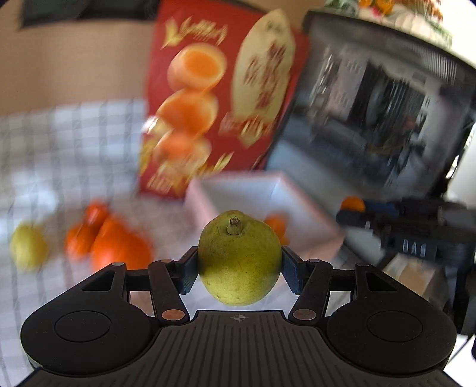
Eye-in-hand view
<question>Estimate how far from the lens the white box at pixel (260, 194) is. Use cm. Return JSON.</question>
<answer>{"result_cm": 45.3}</answer>
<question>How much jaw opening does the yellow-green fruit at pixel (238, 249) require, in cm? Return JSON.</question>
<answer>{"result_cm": 4.7}</answer>
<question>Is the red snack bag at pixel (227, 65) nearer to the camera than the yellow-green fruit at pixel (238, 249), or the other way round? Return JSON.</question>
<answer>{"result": "yellow-green fruit"}</answer>
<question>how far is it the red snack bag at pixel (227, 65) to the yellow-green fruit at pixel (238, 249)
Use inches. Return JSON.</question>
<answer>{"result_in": 10.8}</answer>
